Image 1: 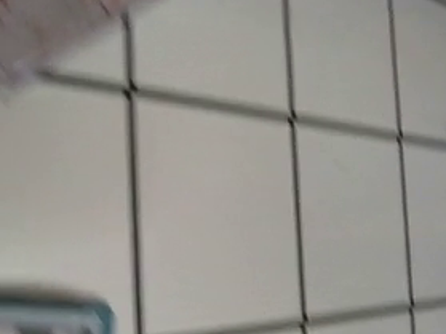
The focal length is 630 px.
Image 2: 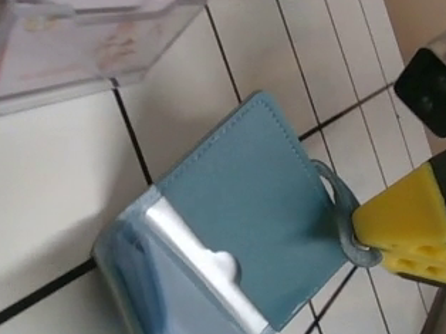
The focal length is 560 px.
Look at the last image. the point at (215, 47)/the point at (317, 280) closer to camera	The point at (317, 280)
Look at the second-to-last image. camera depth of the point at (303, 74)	33.4cm
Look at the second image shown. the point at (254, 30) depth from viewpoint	36.3cm
